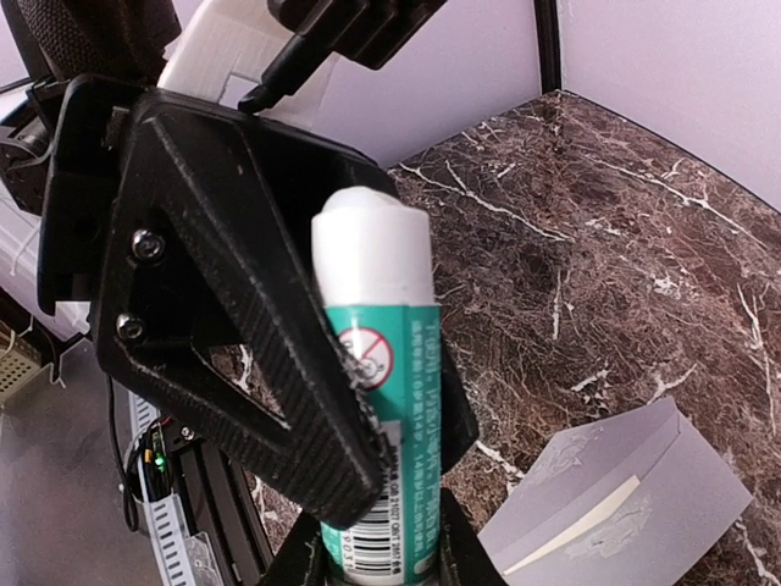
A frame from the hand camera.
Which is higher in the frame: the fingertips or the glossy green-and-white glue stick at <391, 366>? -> the glossy green-and-white glue stick at <391, 366>
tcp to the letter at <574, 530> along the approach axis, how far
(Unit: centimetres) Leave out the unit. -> 9.6
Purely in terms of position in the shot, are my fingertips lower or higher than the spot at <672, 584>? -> higher
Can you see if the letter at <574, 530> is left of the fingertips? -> no
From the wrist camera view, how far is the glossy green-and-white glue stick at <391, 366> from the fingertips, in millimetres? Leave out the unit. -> 47
